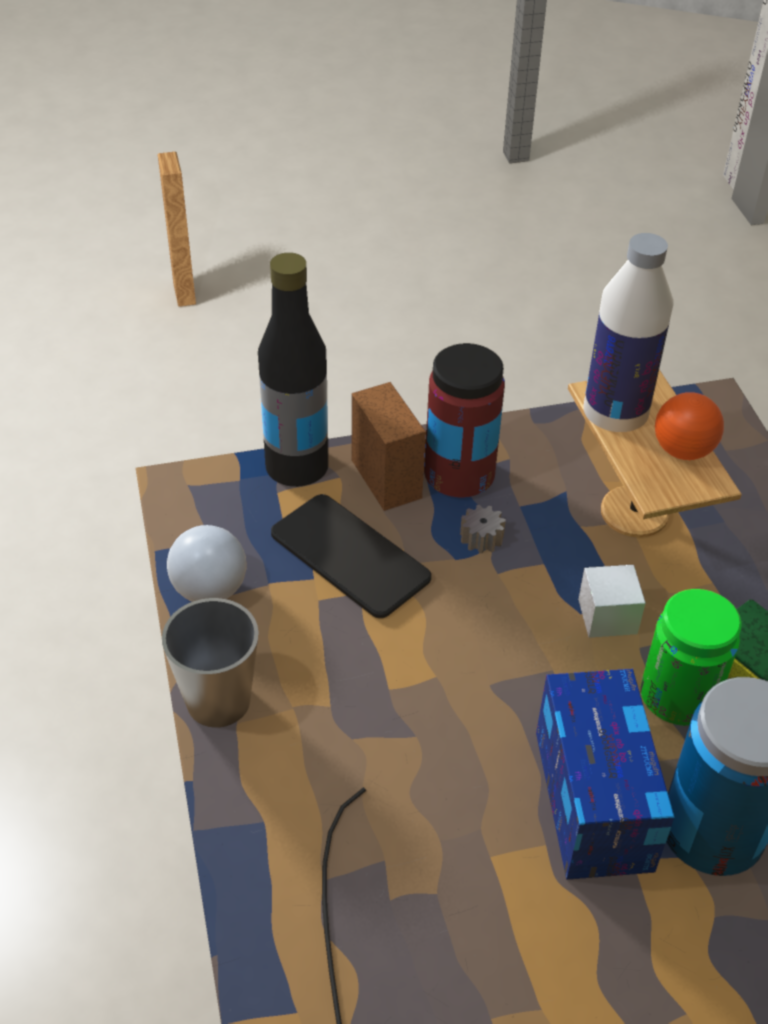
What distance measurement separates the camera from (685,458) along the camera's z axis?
110.1 cm

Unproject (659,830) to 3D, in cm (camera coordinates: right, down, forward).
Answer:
(19.2, 22.2, 91.7)

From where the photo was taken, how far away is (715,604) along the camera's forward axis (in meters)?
1.00

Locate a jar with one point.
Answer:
(463,419)

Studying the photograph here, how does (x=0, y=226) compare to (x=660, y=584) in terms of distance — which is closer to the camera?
(x=660, y=584)

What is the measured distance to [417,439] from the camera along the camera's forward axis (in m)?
1.16

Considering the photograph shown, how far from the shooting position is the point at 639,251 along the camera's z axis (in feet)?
3.37

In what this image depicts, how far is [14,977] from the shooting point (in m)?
1.83

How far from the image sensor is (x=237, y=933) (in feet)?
3.04

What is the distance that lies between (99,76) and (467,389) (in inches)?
109.18

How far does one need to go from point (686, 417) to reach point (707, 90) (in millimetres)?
2752

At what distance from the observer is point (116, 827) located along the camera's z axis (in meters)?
1.99

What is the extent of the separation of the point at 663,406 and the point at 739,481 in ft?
0.60

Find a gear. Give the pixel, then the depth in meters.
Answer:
(482, 529), 1.165 meters

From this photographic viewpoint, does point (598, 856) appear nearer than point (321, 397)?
Yes

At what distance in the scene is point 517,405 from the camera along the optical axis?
2663 millimetres

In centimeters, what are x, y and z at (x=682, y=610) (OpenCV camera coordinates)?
(22.6, 7.5, 99.9)

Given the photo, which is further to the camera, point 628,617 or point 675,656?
point 628,617

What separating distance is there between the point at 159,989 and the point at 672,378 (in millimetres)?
1587
